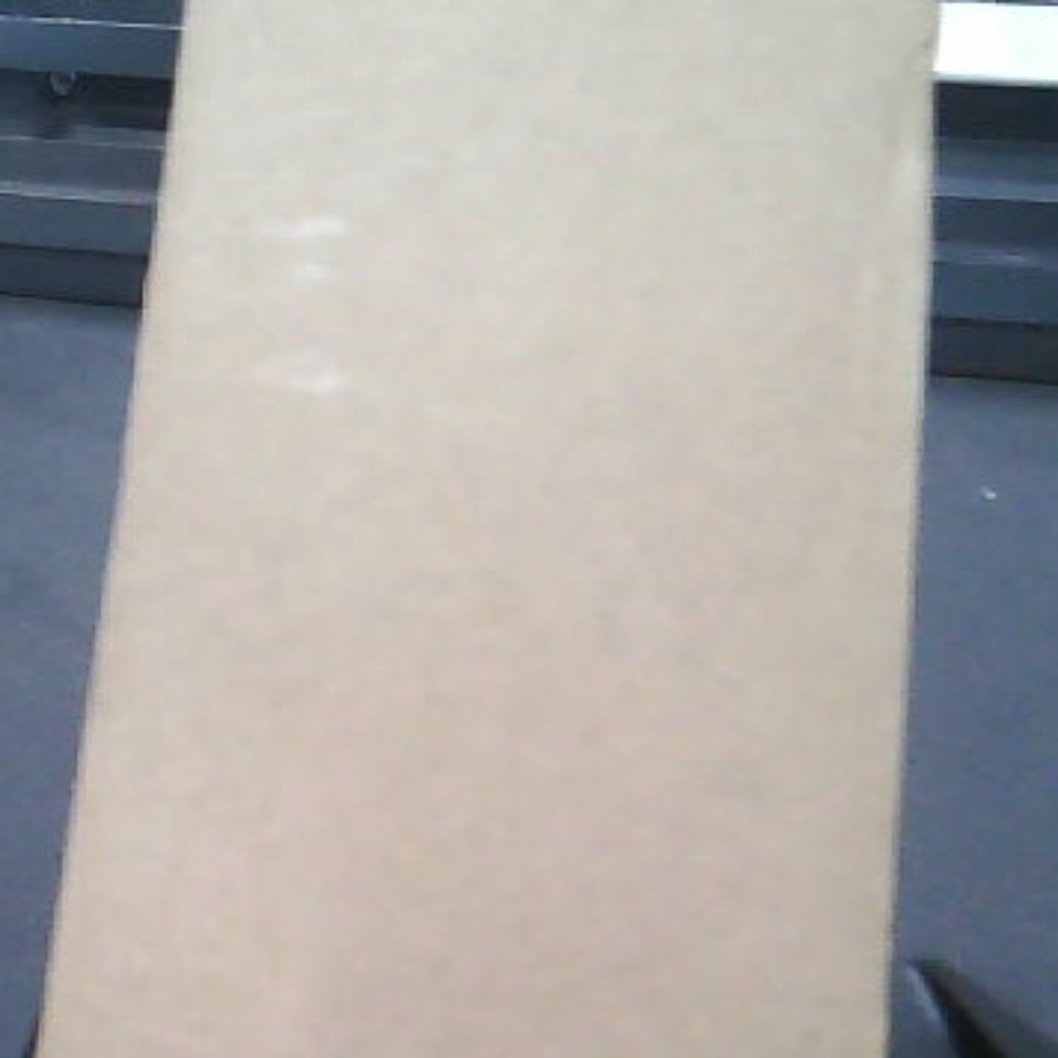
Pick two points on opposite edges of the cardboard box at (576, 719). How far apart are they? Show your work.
True span ≈ 4.6 cm
Opposite edges: (92, 691), (902, 738)
Span in pixels = √((902 − 92)² + (738 − 691)²) = 811 px
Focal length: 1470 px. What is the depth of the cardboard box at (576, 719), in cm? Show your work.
Depth = focal length × true span / span in pixels = 1470 × 4.6 / 811 = 8.3 cm
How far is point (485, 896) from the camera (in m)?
0.081
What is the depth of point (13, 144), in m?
1.227
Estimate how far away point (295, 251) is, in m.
0.087
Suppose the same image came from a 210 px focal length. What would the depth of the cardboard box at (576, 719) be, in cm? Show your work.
Depth = focal length × true span / span in pixels = 210 × 4.6 / 811 = 1.2 cm
